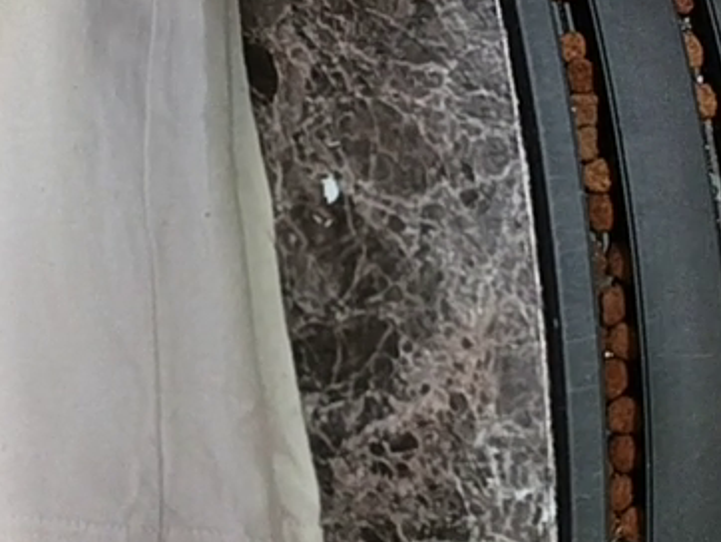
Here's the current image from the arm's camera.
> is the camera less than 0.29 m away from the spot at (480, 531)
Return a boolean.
True
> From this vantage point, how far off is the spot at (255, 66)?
0.143 m
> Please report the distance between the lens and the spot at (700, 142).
0.135 m
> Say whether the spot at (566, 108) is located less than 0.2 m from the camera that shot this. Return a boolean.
True
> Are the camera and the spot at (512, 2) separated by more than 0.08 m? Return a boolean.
True
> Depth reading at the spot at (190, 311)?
0.142 m
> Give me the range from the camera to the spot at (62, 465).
0.140 m
